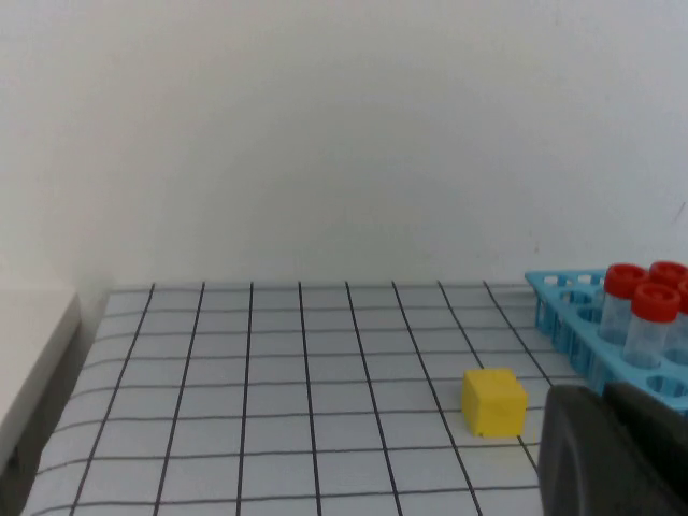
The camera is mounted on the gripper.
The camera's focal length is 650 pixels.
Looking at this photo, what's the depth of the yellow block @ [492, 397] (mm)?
Depth: 487 millimetres.
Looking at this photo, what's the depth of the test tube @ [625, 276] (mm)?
Depth: 503 millimetres.
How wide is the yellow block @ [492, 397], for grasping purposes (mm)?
50 millimetres, roughly.
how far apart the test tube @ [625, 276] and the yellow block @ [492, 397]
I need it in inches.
approx 5.4 inches
